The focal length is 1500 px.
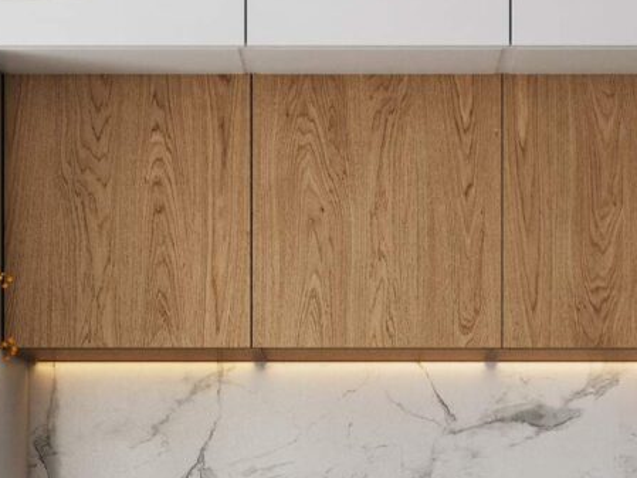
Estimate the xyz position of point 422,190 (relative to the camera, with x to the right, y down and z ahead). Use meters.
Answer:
(0.24, -0.11, 3.47)

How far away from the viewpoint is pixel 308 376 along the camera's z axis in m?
3.78

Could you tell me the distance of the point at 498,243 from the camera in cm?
345

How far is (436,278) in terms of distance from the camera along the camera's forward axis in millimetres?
3448

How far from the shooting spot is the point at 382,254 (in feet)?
11.3

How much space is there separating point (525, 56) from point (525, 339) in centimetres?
64

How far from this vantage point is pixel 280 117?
3495 millimetres

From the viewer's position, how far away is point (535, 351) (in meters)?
3.50

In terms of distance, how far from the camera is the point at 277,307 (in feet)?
11.3

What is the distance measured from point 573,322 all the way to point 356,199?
57cm

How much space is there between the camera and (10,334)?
3.47 meters

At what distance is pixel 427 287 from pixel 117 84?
866mm

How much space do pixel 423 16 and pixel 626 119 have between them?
55 centimetres

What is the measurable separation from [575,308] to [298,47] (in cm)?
87

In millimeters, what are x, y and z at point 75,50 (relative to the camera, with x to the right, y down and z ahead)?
(-535, -416, 3329)

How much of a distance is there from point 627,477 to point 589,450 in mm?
115

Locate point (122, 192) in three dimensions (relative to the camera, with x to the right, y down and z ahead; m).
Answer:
(-0.45, -0.11, 3.48)

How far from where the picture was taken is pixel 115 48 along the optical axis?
3317 millimetres
